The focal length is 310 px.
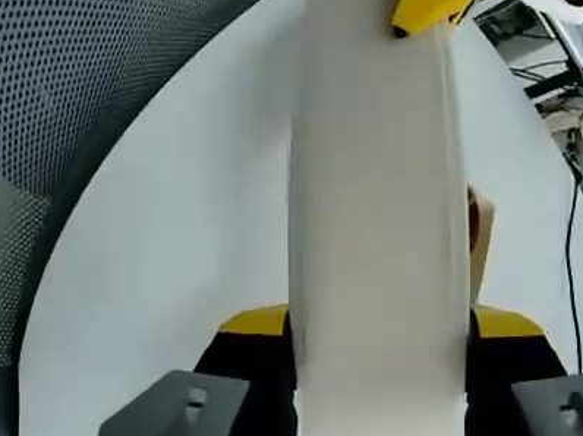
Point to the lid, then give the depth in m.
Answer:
(374, 240), 0.094 m

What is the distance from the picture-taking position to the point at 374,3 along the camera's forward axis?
0.098 m

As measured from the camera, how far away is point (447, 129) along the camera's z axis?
0.291 feet

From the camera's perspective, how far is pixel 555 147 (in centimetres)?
42.6

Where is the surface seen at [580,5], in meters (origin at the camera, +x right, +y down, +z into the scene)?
(0.158, -0.121, 0.085)

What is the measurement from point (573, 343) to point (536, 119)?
0.446 m

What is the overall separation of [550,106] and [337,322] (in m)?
2.461

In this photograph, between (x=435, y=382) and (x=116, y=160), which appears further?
(x=116, y=160)

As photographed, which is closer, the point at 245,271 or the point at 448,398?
the point at 448,398

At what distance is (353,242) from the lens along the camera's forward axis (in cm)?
9.6

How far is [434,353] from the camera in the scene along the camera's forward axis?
8.5 centimetres

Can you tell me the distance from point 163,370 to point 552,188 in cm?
57.2

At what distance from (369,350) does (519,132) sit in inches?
16.75

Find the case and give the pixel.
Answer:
(473, 240)

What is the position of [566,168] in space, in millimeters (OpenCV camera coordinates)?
(551, -84, 443)

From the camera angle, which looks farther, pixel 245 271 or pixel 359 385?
pixel 245 271

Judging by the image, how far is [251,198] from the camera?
17.8cm

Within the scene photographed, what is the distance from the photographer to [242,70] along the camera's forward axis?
0.182 meters

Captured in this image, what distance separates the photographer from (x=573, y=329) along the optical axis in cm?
37.5
